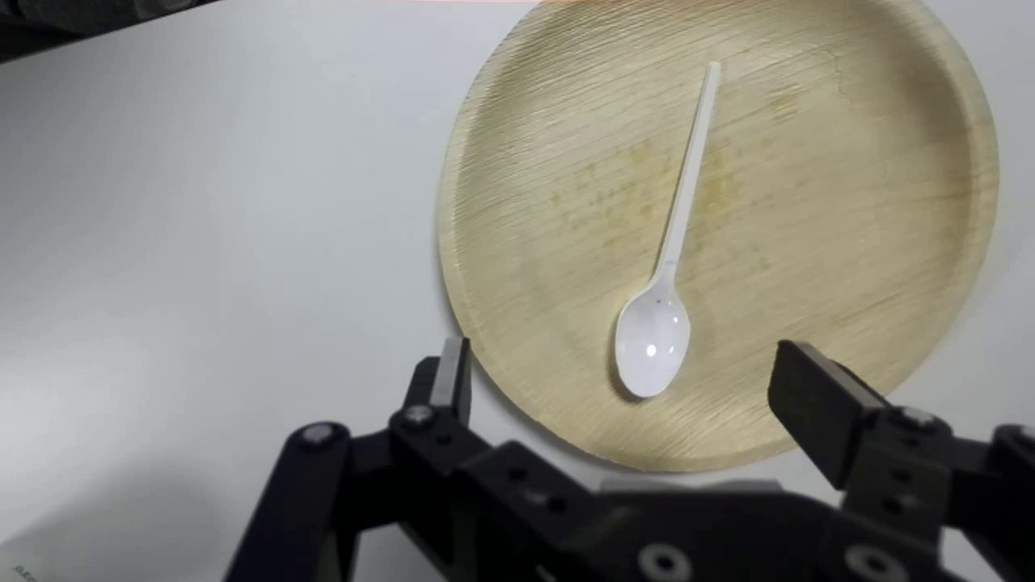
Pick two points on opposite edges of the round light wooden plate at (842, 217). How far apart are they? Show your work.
Actual size ≈ 25.9 cm
Opposite edges: (439, 235), (989, 235)
Apparent size = 989 - 439 = 550 px
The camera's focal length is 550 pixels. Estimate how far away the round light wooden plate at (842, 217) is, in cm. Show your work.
Distance = focal length * actual size / apparent size = 550 * 25.9 / 550 = 25.9 cm
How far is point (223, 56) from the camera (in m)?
0.280
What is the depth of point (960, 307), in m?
0.271
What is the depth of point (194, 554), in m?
0.347
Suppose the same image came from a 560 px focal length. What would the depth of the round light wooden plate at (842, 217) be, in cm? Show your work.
Distance = focal length * actual size / apparent size = 560 * 25.9 / 550 = 26.4 cm
